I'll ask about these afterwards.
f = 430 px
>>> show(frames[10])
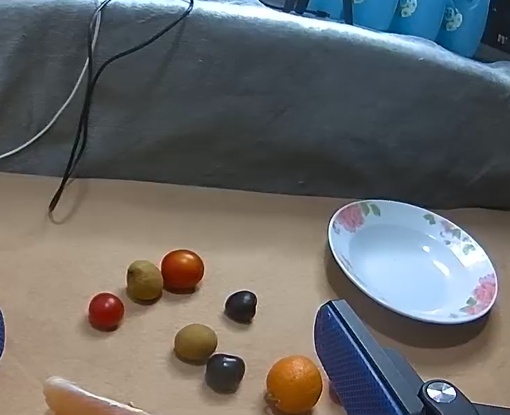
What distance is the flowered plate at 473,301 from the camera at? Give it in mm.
345 mm
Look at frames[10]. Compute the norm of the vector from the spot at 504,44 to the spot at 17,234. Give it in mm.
1625 mm
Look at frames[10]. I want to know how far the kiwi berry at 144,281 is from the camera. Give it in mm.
297 mm
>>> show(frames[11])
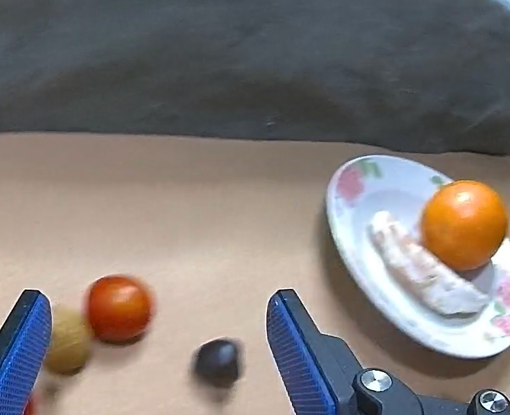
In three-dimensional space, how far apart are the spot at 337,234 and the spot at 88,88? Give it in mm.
186 mm
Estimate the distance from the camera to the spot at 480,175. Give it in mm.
444 mm
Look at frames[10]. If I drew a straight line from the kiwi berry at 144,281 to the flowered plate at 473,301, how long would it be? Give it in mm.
286 mm
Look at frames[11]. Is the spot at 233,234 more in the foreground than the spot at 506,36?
yes
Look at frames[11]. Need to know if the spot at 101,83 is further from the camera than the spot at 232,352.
yes
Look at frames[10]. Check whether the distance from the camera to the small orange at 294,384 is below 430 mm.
yes
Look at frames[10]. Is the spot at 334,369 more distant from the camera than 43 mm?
yes
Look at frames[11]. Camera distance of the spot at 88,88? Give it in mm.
260 mm
